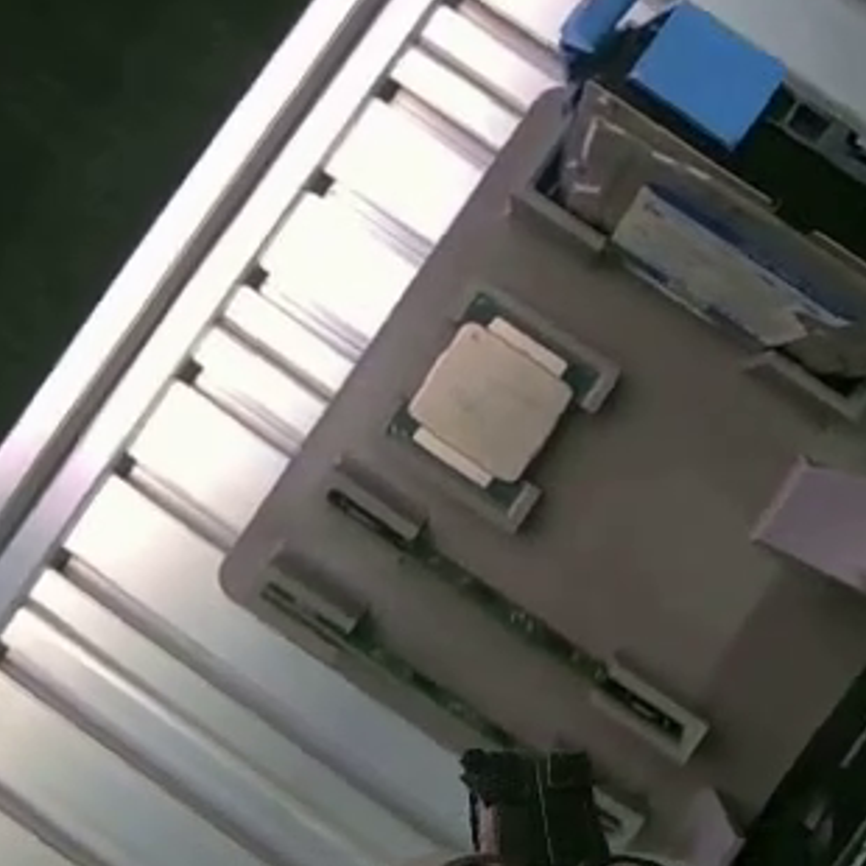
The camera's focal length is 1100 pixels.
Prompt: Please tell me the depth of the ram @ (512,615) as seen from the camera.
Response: 36.2 centimeters.

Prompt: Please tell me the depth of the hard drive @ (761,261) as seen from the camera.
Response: 26.0 centimeters.

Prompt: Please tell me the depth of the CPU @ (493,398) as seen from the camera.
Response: 35.8 centimeters.

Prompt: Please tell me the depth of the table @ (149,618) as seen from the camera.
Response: 38.3 centimeters.

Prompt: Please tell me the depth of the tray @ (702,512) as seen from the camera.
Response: 36.8 centimeters.

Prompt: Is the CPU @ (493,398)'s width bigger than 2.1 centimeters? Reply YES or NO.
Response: YES.

